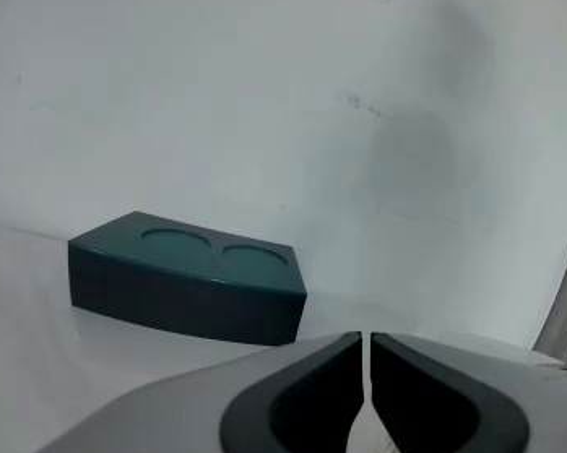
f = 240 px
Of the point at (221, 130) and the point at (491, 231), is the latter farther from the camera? Yep
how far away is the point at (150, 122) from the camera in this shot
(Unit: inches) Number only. 13.1
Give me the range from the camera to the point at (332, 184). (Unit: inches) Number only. 14.6
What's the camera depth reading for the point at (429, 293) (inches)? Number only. 17.1
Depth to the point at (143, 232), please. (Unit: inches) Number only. 11.7
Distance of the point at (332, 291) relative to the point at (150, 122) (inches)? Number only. 14.9
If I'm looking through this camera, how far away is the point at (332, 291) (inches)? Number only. 16.1
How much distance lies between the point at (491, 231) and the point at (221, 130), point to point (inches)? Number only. 22.5
